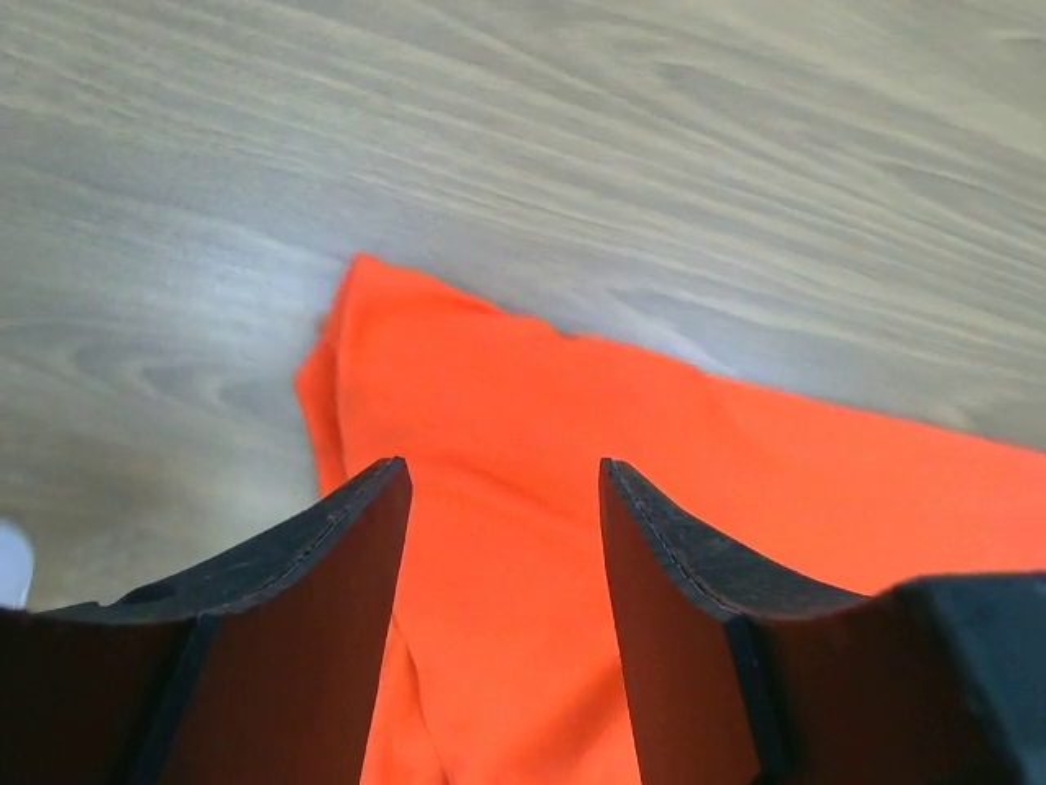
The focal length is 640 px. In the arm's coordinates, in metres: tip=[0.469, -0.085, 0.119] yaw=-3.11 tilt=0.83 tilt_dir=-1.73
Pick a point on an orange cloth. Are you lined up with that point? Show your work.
Orange cloth: at (502, 409)
Going straight down, the gripper lands at: (457, 423)
Gap right in the picture ≈ 0.018 m
Gap up in the picture ≈ 0.005 m
Picture right, in the arm's axes = (cos(yaw), sin(yaw)) = (cos(-3.11), sin(-3.11)) = (-1.000, -0.032)
Picture up, in the arm's axes = (-sin(yaw), cos(yaw)) = (0.032, -1.000)
Move = gap right × picture right + gap up × picture up = 0.018 × (-1.000, -0.032) + 0.005 × (0.032, -1.000) = (-0.018, -0.006) m
Target = tip + move = (0.469, -0.085) + (-0.018, -0.006) = (0.451, -0.091) m
Length of the move = √((-0.018)² + (-0.006)²) = 0.019 m
Lined up (within 0.02 m)? 0.019 < 0.02, so yes
